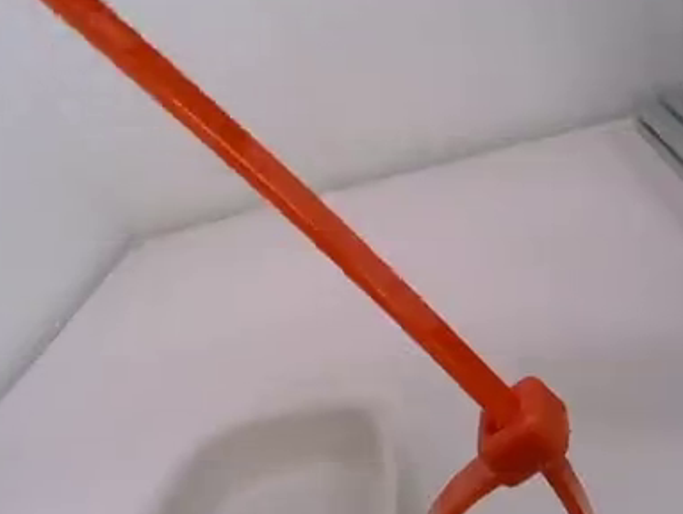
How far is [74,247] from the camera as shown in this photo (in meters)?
0.89

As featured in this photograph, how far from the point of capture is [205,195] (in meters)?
0.96

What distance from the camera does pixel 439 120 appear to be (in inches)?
34.55

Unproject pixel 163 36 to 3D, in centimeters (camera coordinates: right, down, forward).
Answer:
(-20.8, -25.9, 86.6)

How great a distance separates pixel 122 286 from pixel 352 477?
527 millimetres

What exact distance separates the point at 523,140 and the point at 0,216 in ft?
1.99

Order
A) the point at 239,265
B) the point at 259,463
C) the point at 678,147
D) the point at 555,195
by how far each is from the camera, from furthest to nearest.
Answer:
the point at 239,265 > the point at 555,195 > the point at 678,147 > the point at 259,463

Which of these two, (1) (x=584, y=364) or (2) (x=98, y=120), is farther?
(2) (x=98, y=120)

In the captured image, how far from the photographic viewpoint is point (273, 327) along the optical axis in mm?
638

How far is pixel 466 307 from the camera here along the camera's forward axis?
559mm

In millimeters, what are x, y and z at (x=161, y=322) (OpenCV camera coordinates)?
(-181, 67, 728)

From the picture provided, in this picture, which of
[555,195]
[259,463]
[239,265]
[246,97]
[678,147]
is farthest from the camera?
[246,97]

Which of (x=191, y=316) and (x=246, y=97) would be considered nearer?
(x=191, y=316)

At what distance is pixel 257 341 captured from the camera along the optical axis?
62.3 centimetres

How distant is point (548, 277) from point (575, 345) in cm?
10.3

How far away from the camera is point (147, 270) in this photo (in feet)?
2.91

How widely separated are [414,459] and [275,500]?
8.8 centimetres

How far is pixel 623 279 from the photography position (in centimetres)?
52.3

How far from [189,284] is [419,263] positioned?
0.915 ft

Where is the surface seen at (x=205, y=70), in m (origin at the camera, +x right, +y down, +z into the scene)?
(-0.162, -0.224, 0.880)

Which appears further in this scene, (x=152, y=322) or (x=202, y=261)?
(x=202, y=261)

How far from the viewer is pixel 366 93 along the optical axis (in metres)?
0.87

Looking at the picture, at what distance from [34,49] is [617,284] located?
0.73m
